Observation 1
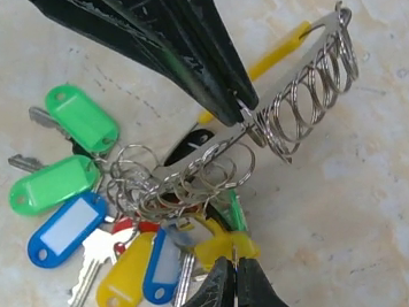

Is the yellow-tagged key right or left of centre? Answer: Left.
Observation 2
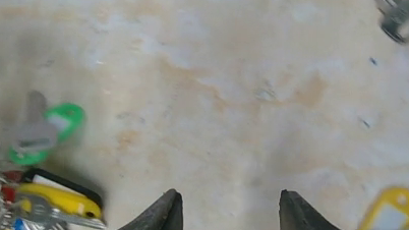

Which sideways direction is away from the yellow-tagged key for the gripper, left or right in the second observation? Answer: Left.
